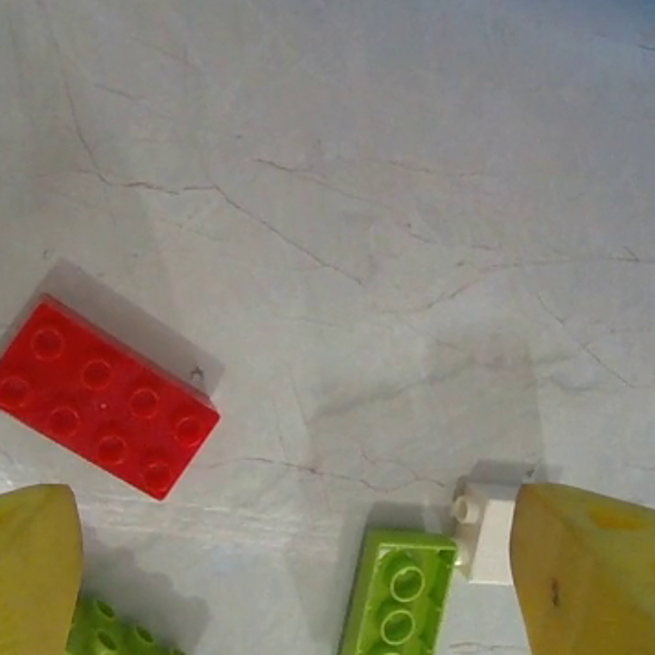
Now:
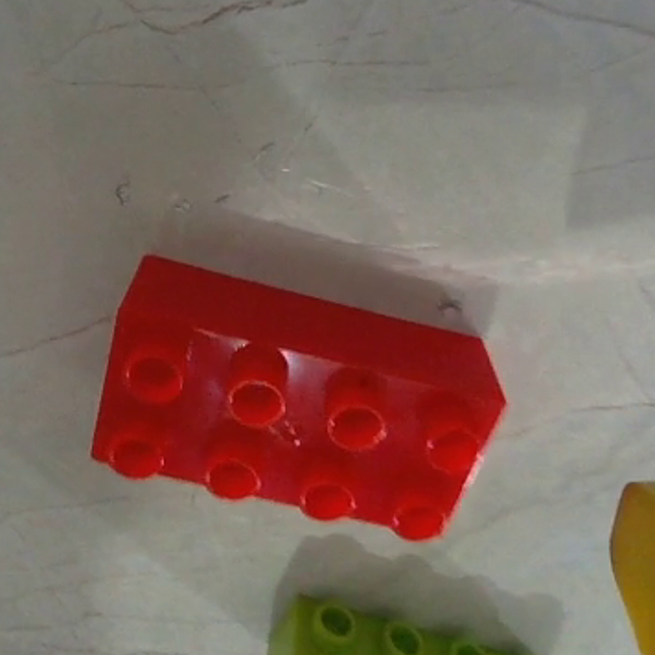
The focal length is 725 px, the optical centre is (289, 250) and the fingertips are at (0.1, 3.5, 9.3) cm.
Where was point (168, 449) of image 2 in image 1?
[29, 398]
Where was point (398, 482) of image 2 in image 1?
[152, 448]
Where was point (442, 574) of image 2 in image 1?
[140, 568]
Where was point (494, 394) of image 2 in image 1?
[215, 414]
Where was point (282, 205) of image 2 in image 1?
[130, 288]
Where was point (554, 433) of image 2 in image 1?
[233, 470]
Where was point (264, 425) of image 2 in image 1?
[97, 389]
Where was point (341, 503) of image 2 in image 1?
[118, 454]
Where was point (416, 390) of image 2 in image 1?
[177, 397]
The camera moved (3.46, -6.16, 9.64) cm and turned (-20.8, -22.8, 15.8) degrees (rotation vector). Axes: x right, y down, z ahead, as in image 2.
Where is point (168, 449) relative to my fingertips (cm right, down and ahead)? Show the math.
Same point in image 1: (29, 398)
Lens distortion: small
With the camera's turn undone = (29, 398) rotated by (20.8, 22.8, -15.8) degrees = (340, 153)
Parallax in y = 153 − 449 = -296 px
Pixels from centre = 153 − 250 = -97 px
Depth = (focal length × move down − pixels from centre × move ahead) / parallax = (725 × (-6.16) − (-97) × 9.64) / (-296) = (-4466 − (-935.08)) / (-296) = -3530.92 / (-296) = 11.9 cm
Right of the camera = (x − centre x) × depth / focal length = (168 − 289) × 11.9 / 725 = -2.0 cm
Down from the camera = (y − centre y) × depth / focal length = (449 − 250) × 11.9 / 725 = 3.3 cm
Offset = (right, down, depth) − fingertips = (-2.0, 3.3, 11.9) − (0.1, 3.5, 9.3) = (-2.1, -0.2, 2.6) cm
Would the fingertips close on that exact spot? no
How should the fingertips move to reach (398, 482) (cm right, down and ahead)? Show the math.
Same point in image 1: (152, 448)
Lens distortion: small
With the camera's turn undone = (152, 448) rotated by (20.8, 22.8, -15.8) degrees = (466, 169)
Parallax in y = 169 − 482 = -313 px
Pixels from centre = 169 − 250 = -81 px
Depth = (focal length × move down − pixels from centre × move ahead) / parallax = (725 × (-6.16) − (-81) × 9.64) / (-313) = (-4466 − (-780.84)) / (-313) = -3685.16 / (-313) = 11.8 cm
Right of the camera = (x − centre x) × depth / focal length = (398 − 289) × 11.8 / 725 = 1.8 cm
Down from the camera = (y − centre y) × depth / focal length = (482 − 250) × 11.8 / 725 = 3.8 cm
Offset = (right, down, depth) − fingertips = (1.8, 3.8, 11.8) − (0.1, 3.5, 9.3) = (1.7, 0.3, 2.5) cm
Would the fingertips close on that exact spot? no
